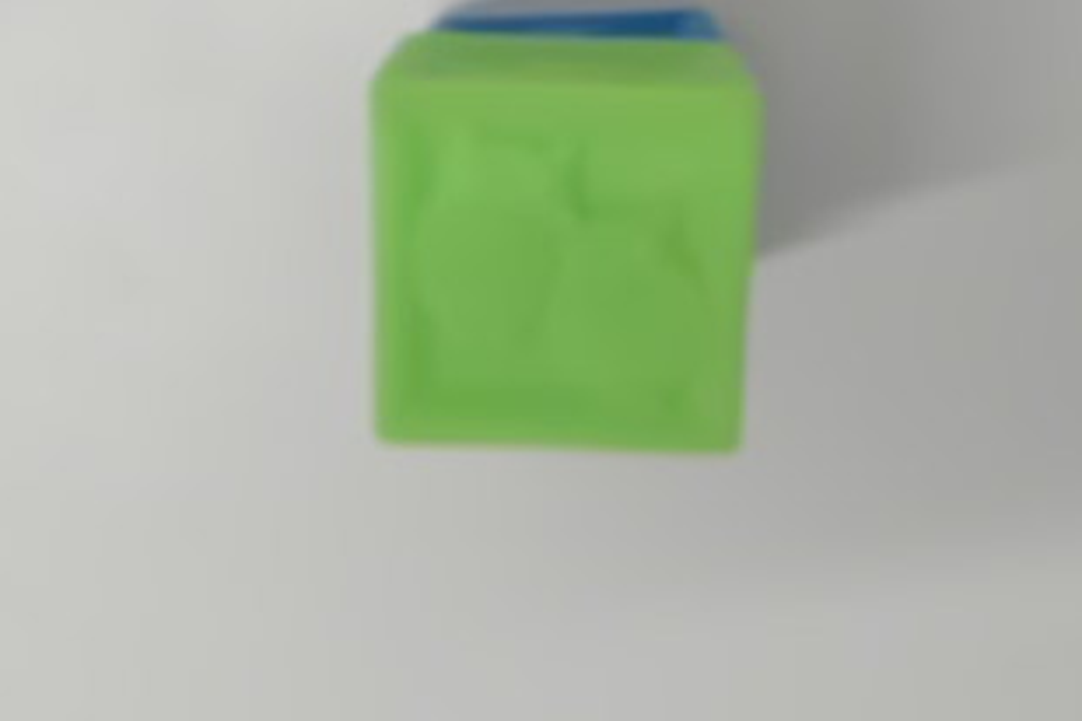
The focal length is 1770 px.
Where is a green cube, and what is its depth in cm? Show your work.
Pixel: (562, 183)
Opposite edges: (376, 235), (750, 247)
Size in the image = sqrt((750 - 376)^2 + (247 - 235)^2) = 374 px
Physical size: about 5.3 cm
Depth = focal length * physical size / size in the image = 1770 * 5.3 / 374 = 25.1 cm
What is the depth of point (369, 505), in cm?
37.2
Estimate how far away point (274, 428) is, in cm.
36.7
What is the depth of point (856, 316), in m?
0.359
